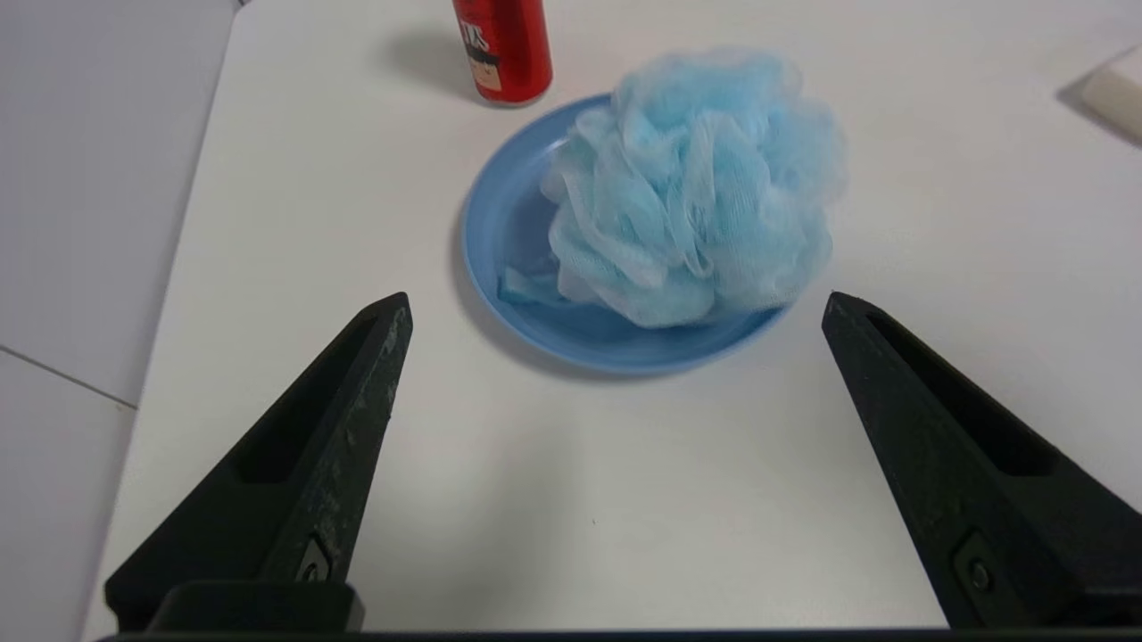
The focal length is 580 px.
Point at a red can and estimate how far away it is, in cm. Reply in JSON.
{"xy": [500, 46], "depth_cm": 37.3}
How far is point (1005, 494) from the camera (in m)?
0.07
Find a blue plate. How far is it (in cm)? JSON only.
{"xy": [499, 232], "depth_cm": 34.9}
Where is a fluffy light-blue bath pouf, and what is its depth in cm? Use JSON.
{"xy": [694, 182], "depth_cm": 22.6}
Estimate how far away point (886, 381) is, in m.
0.10
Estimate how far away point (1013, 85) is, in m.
0.37
